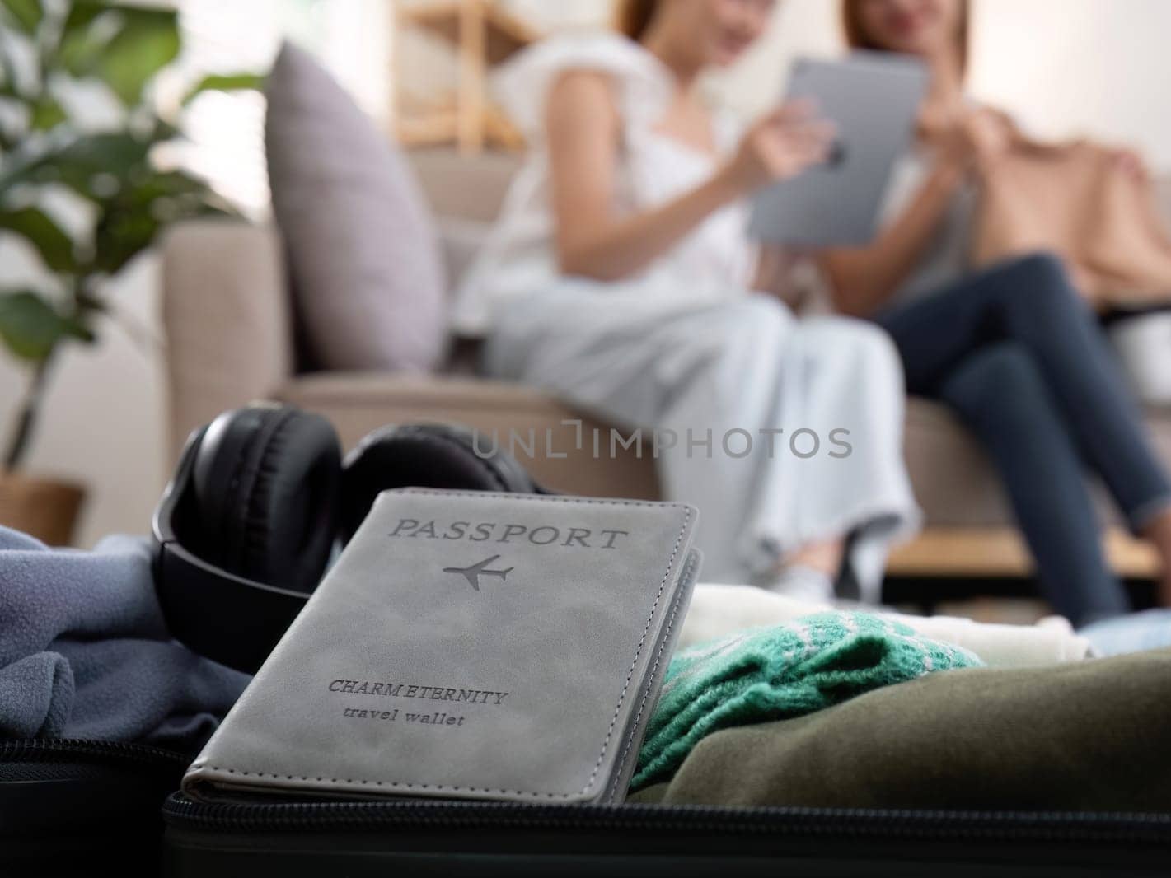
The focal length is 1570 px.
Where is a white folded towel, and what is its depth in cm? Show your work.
Pixel: (943, 628)
Edge pixels: (690, 608), (1089, 647)
Span in pixels = √((1089 − 690)² + (647 − 608)²) = 401 px
True span ≈ 15.6 cm
Depth = focal length × true span ÷ span in pixels = 1570 × 15.6 ÷ 401 = 61.1 cm
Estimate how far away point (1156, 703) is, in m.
0.461
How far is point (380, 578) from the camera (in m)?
0.548
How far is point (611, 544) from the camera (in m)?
0.558
